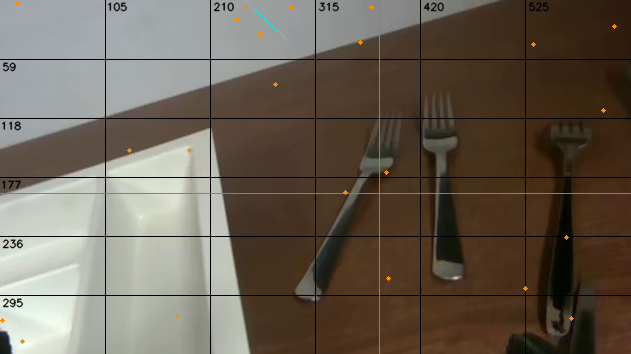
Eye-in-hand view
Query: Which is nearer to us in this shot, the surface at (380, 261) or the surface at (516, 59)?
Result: surface at (380, 261)
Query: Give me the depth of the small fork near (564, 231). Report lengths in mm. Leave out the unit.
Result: 321
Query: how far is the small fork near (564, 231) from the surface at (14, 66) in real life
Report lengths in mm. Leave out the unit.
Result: 568
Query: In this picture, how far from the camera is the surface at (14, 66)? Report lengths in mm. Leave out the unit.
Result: 549
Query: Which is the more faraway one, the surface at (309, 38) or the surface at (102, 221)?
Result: surface at (309, 38)
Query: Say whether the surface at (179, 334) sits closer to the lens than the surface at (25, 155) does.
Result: yes
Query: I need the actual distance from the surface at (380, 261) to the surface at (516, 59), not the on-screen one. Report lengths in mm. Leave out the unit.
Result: 284
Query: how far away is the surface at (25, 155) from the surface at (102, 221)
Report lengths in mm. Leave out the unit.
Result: 290
